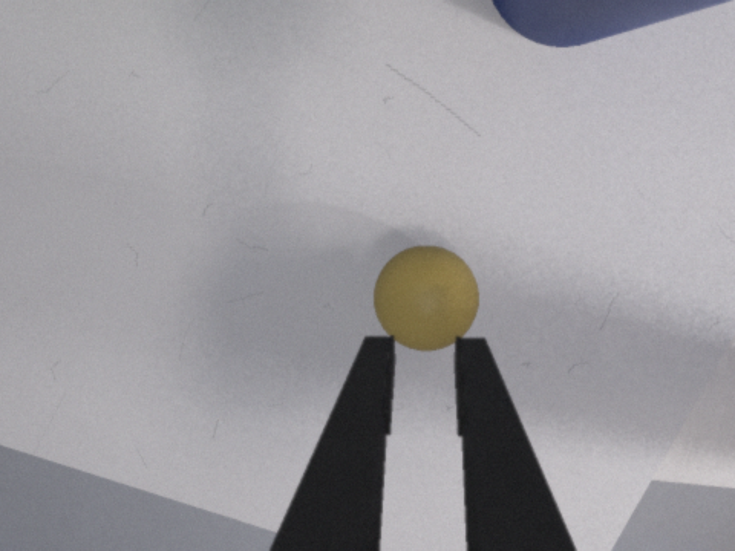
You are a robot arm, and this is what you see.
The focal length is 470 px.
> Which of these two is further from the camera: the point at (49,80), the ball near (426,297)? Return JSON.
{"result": "point at (49,80)"}
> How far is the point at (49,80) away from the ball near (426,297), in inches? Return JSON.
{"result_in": 6.7}
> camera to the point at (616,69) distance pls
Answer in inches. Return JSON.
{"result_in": 6.6}
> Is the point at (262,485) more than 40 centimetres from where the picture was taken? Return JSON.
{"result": false}
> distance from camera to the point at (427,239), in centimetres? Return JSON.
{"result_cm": 19.2}
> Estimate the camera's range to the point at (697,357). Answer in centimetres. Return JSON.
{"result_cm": 19.0}
